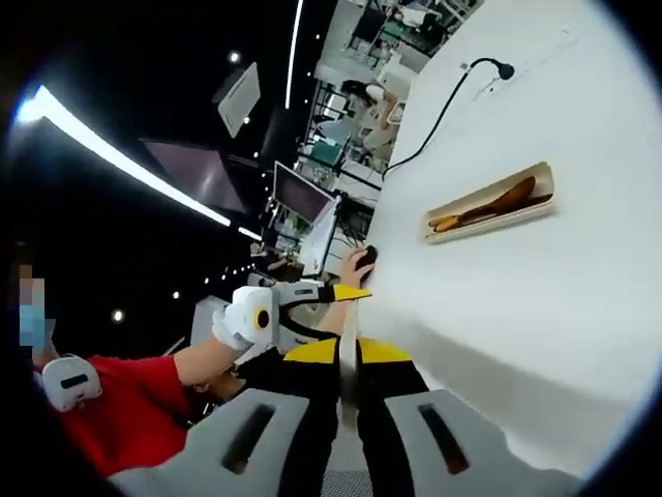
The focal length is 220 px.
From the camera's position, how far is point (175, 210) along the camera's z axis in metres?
2.701

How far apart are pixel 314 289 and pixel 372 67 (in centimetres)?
629.0

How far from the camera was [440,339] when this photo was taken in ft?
0.797

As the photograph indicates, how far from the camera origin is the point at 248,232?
15.261 ft

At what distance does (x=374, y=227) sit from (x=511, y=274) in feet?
1.606

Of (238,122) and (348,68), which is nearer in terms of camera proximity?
(238,122)

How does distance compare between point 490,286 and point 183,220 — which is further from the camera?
point 183,220

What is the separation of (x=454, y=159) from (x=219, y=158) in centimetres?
60.6

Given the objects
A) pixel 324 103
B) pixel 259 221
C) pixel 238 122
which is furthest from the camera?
pixel 324 103

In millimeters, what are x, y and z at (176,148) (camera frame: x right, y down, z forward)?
(-516, -286, 485)

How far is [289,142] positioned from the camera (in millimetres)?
1942

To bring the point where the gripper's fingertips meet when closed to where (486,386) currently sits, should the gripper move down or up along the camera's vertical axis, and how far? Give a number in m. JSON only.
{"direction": "down", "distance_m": 0.089}

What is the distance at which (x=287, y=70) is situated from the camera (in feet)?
12.608

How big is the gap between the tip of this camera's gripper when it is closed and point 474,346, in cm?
15.6

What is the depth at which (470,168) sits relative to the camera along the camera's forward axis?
302 millimetres

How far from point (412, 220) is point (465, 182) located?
157mm

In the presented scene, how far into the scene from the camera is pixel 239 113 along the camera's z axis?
2.734 m

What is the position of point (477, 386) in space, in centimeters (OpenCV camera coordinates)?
(13.8, 14.9, 15.5)

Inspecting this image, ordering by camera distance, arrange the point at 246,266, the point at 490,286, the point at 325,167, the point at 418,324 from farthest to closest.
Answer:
1. the point at 246,266
2. the point at 325,167
3. the point at 418,324
4. the point at 490,286

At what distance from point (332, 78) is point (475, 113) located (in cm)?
628.3

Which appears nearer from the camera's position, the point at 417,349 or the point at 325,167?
the point at 417,349

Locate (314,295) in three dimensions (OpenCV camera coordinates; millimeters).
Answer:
(-37, 72, 280)

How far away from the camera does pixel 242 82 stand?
2297 mm

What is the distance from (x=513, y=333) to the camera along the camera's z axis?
5.80 inches

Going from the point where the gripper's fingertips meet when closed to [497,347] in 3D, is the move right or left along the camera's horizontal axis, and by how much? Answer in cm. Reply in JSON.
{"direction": "right", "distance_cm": 14.2}

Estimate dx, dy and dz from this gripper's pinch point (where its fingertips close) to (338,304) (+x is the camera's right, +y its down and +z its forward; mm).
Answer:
(-22, 114, 435)

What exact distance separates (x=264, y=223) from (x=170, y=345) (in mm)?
3426
